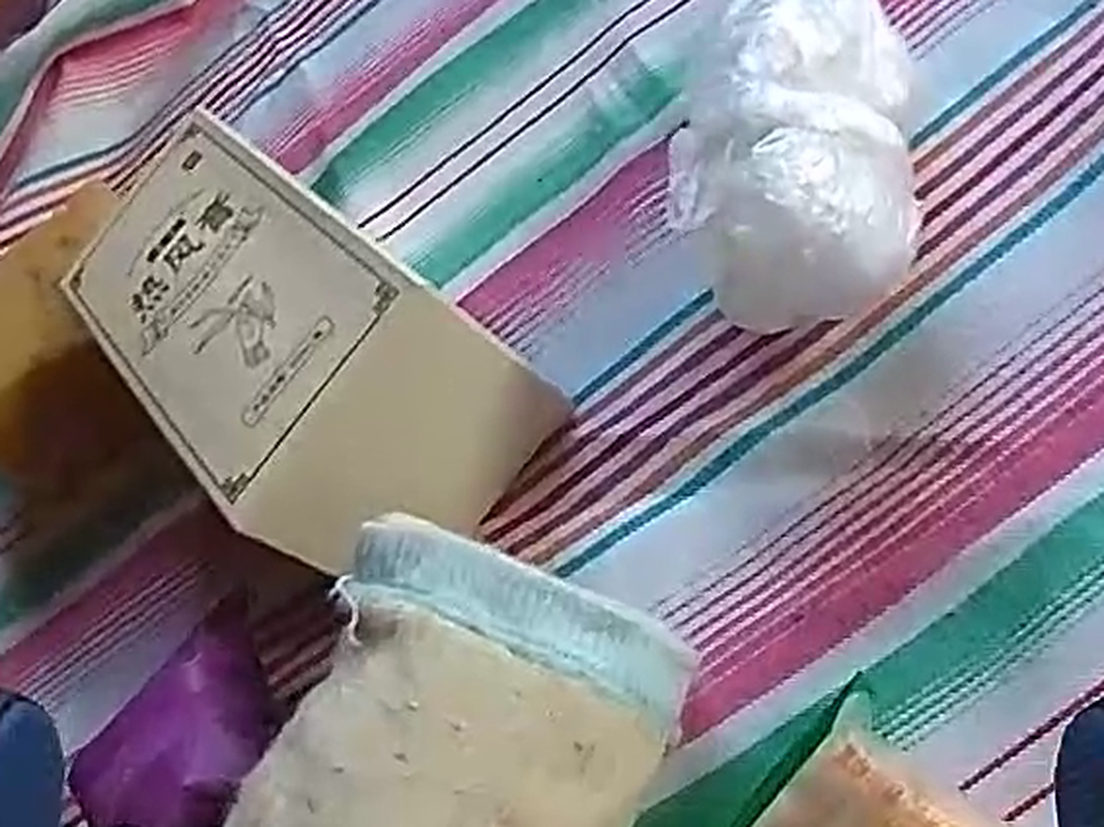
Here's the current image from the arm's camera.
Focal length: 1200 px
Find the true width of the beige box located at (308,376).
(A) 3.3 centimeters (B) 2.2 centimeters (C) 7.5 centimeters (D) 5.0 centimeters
(D)
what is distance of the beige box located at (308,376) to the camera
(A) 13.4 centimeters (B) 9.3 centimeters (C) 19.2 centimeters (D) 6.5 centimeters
(C)
